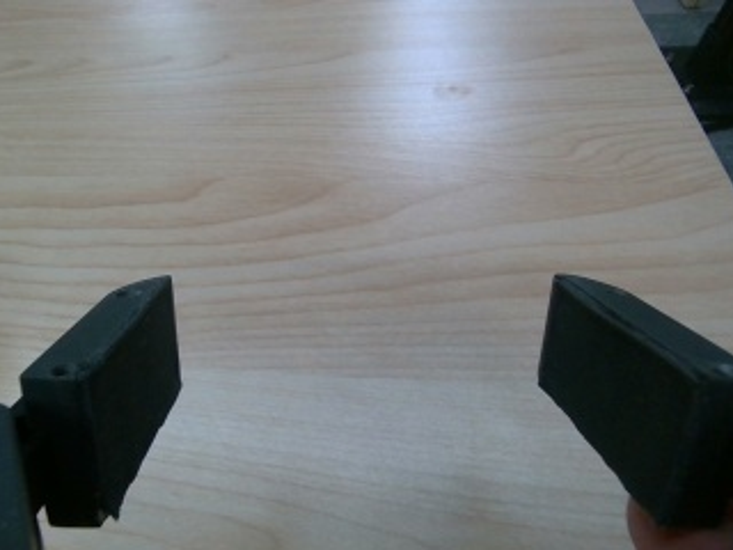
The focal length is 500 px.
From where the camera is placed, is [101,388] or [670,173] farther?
[670,173]

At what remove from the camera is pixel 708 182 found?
0.20 m

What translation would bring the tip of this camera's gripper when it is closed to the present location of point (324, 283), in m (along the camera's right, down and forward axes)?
(-0.013, -0.004, 0.060)

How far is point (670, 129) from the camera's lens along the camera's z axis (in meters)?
0.21

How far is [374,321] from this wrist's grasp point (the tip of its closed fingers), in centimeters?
5.1

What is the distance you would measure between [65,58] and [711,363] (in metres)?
0.32

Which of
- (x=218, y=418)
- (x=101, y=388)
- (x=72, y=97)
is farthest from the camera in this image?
(x=72, y=97)

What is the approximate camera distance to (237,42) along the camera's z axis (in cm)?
26.9

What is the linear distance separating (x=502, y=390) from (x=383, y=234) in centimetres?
6.9

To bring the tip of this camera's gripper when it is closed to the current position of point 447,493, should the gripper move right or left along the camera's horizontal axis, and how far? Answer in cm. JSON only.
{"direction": "right", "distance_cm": 2.3}

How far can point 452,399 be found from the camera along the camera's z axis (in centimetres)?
14.7

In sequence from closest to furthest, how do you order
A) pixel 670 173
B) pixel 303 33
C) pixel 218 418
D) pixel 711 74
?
1. pixel 218 418
2. pixel 670 173
3. pixel 303 33
4. pixel 711 74

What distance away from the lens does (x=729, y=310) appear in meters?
0.16

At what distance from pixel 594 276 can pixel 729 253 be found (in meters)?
0.05

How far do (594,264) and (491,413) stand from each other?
0.219ft

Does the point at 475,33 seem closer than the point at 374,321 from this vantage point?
No

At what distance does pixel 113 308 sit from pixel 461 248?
0.13 metres

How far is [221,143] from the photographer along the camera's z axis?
8.59 inches

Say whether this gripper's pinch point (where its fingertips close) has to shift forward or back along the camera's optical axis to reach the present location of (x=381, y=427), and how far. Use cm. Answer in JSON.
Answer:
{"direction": "forward", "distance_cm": 3.0}

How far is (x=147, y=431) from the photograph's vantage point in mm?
77

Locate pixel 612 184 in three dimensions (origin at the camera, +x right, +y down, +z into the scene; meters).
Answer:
(0.093, -0.034, 0.197)

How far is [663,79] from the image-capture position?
23.7 centimetres

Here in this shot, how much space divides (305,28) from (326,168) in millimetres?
117

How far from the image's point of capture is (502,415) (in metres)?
0.14

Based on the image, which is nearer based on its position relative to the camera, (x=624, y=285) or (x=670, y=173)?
(x=624, y=285)

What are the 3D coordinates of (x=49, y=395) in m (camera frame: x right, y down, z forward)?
(-0.040, 0.015, 0.059)

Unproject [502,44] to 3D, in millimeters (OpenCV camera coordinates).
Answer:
(68, -116, 258)
